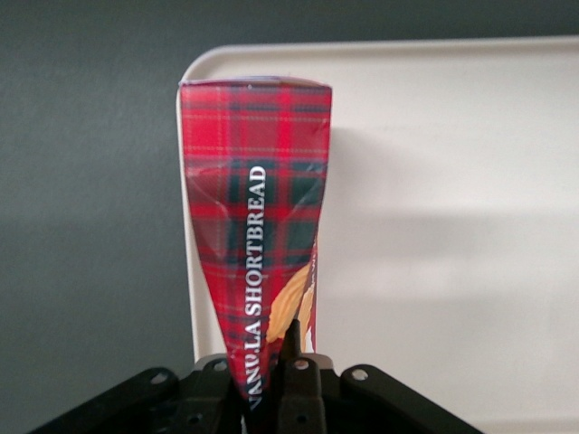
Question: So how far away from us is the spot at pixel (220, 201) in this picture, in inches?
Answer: The spot at pixel (220, 201) has a depth from the camera of 3.4 inches.

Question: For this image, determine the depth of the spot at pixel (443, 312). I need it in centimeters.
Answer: Relative to the camera, the spot at pixel (443, 312) sits at a depth of 24.0 centimeters.

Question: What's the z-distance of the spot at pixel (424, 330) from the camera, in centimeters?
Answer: The distance from the camera to the spot at pixel (424, 330) is 24.1 centimeters.

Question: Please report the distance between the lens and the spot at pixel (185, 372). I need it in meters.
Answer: The spot at pixel (185, 372) is at a depth of 0.245 meters.

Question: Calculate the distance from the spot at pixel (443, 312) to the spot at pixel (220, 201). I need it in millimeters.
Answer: Going straight from the spot at pixel (443, 312) to the spot at pixel (220, 201) covers 208 millimeters.

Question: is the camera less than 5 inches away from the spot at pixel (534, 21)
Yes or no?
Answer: no

